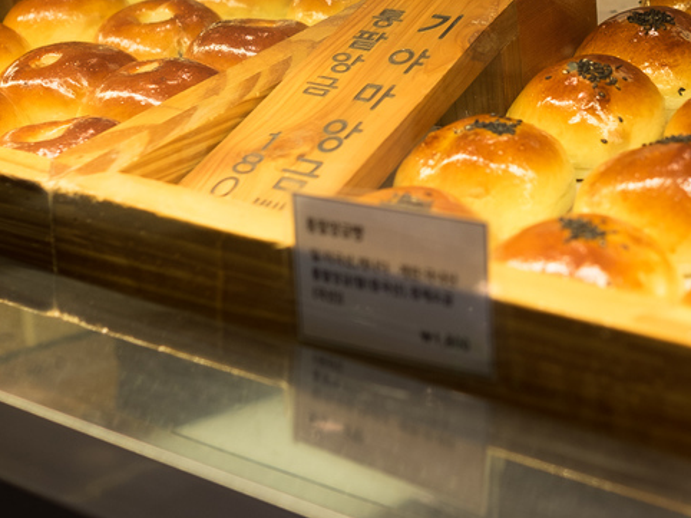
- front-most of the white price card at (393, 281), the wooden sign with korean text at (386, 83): white price card
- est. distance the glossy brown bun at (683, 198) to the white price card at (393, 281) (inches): 5.4
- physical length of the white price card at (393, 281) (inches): 3.3
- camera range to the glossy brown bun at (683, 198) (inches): 25.6
